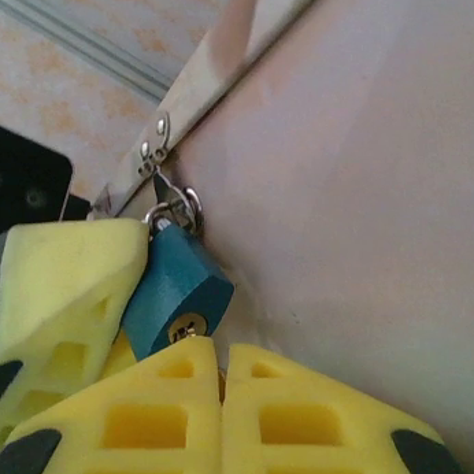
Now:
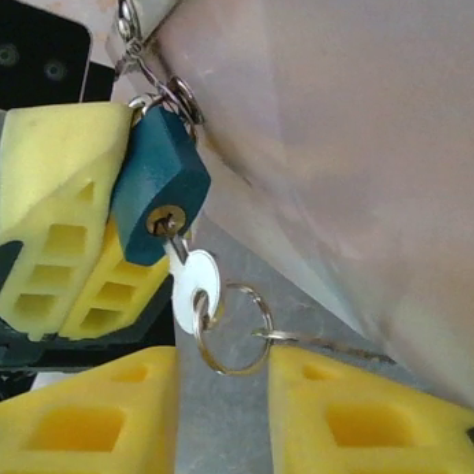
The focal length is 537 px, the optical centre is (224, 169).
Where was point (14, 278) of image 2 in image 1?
moved
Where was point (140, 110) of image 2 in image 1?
moved
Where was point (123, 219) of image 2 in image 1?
moved
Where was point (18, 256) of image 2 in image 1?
moved
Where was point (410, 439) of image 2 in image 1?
on the gripper
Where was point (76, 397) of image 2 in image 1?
on the gripper
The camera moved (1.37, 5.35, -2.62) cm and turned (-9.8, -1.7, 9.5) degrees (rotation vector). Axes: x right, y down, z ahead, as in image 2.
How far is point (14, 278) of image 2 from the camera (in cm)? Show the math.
Match in image 1: it moved, so can't triangulate
Depth ≈ 12.5 cm
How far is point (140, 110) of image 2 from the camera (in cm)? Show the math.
Match in image 1: it moved, so can't triangulate
Depth ≈ 11.8 cm
